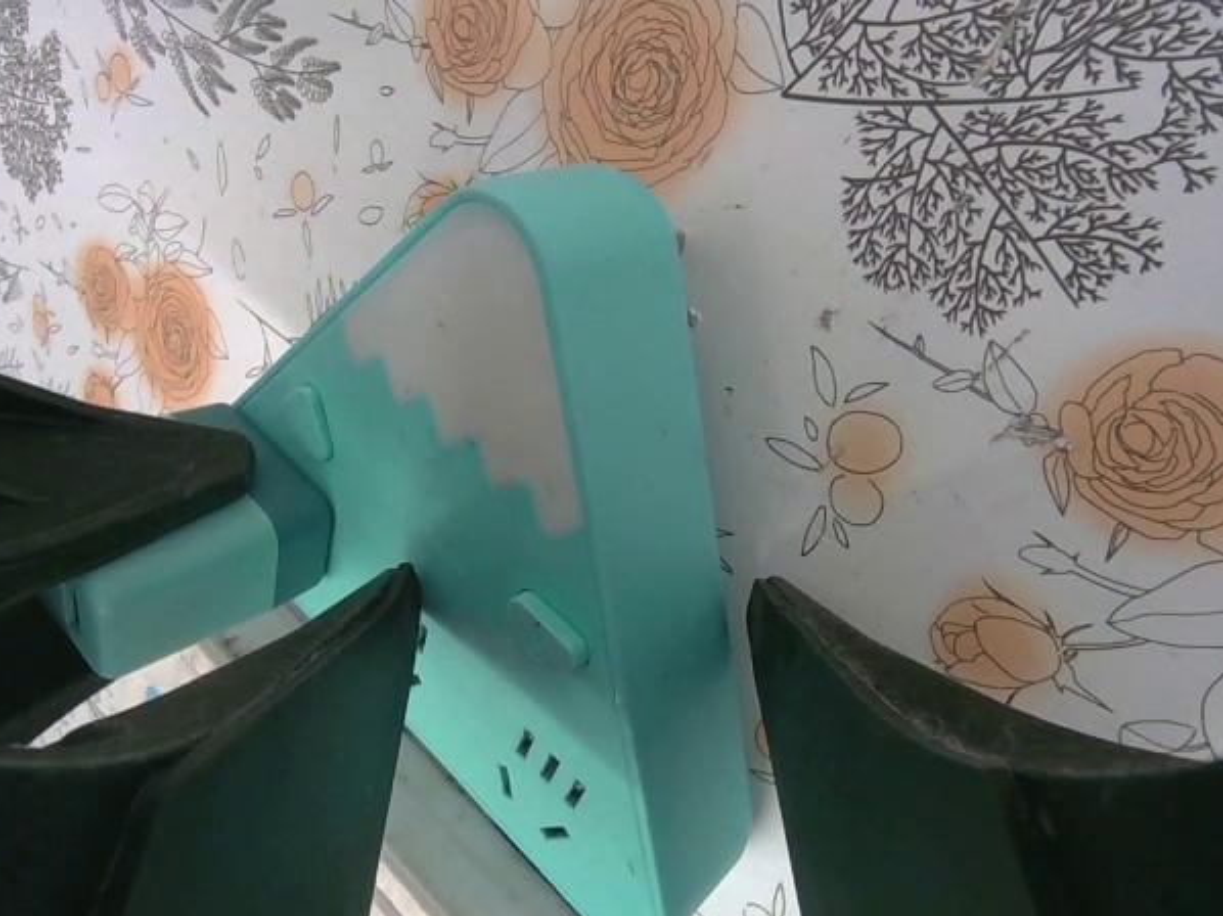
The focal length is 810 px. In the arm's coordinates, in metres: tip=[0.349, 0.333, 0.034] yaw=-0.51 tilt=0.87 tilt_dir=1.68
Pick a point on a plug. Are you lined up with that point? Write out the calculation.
Plug: at (160, 583)
Going straight down, the gripper lands at: (583, 590)
Offset right in the image ≈ -0.052 m
Offset up in the image ≈ 0.004 m
Image right, in the arm's axes = (cos(yaw), sin(yaw)) = (cos(-0.51), sin(-0.51)) = (0.873, -0.488)
Image up, in the arm's axes = (-sin(yaw), cos(yaw)) = (0.488, 0.873)
Move = offset right · image right + offset up · image up = -0.052 · (0.873, -0.488) + 0.004 · (0.488, 0.873) = (-0.043, 0.029) m
Goal = tip + move = (0.349, 0.333) + (-0.043, 0.029) = (0.306, 0.362) m
Distance to move = √((-0.043)² + 0.029²) = 0.052 m
Lined up (within 0.02 m)? 0.052 ≥ 0.02, so no
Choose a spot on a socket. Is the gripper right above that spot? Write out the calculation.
Socket: at (590, 553)
Going straight down, the gripper lands at: (583, 590)
Offset right in the image ≈ 0.017 m
Offset up in the image ≈ 0.015 m
Image right, in the arm's axes = (cos(yaw), sin(yaw)) = (cos(-0.51), sin(-0.51)) = (0.873, -0.488)
Image up, in the arm's axes = (-sin(yaw), cos(yaw)) = (0.488, 0.873)
Move = offset right · image right + offset up · image up = 0.017 · (0.873, -0.488) + 0.015 · (0.488, 0.873) = (0.022, 0.005) m
Goal = tip + move = (0.349, 0.333) + (0.022, 0.005) = (0.371, 0.338) m
Distance to move = √(0.022² + 0.005²) = 0.023 m
Lined up (within 0.02 m)? 0.023 ≥ 0.02, so no
